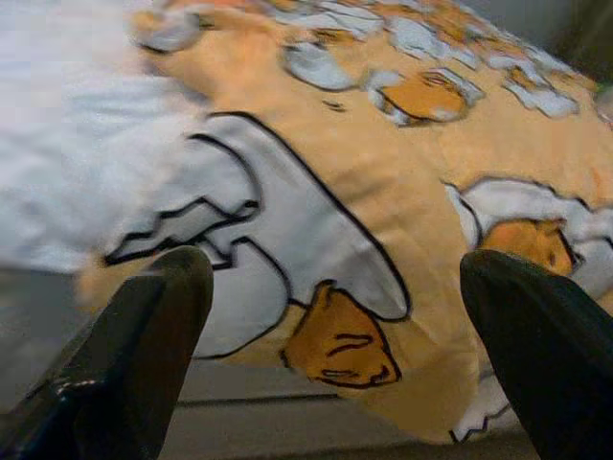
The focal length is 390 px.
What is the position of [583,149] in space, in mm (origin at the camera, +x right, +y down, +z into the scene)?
(348, -98, 492)

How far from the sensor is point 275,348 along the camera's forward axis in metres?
0.38

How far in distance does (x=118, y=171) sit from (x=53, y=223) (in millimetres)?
62

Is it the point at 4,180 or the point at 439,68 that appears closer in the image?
the point at 4,180

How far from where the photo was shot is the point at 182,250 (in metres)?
0.10

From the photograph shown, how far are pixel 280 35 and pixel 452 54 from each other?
0.41 metres

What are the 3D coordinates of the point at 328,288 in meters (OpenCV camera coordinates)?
(0.018, 0.056, 0.349)

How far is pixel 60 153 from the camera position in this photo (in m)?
0.31

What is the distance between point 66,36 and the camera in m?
0.42

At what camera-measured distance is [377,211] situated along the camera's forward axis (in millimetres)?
318

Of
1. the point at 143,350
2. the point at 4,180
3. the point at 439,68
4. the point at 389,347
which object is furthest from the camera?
the point at 439,68

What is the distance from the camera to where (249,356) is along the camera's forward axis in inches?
14.82

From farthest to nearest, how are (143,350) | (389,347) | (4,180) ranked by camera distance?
(389,347) → (4,180) → (143,350)

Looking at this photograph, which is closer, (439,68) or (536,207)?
(536,207)

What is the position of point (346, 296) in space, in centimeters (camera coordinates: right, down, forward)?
(3.5, 6.4, 35.5)

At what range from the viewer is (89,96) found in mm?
348

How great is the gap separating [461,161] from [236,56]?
251 mm

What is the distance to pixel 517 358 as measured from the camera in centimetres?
8.0

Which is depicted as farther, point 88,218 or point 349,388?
point 349,388

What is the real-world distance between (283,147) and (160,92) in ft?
0.51

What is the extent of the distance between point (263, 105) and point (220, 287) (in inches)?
6.10

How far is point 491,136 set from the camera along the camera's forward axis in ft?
1.50

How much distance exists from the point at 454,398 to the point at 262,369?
0.713 feet
